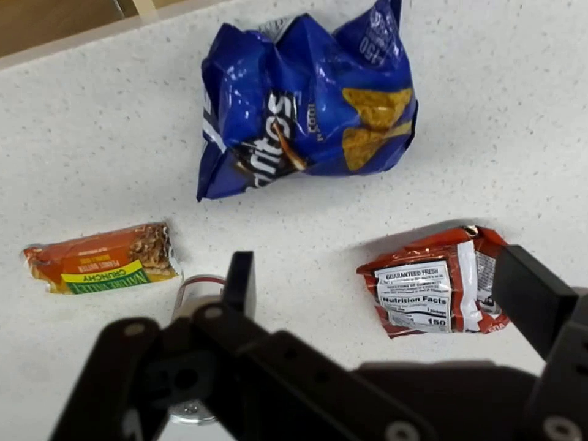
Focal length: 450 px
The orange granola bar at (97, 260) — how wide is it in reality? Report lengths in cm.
Approximately 4.4 centimetres.
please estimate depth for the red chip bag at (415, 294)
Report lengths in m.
Around 0.328 metres.
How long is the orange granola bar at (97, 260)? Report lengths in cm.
I'd say 11.4 centimetres.
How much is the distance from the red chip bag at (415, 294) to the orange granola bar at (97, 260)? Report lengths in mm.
Best guess: 235 millimetres.
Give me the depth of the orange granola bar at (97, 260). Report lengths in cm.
The depth is 33.2 centimetres.
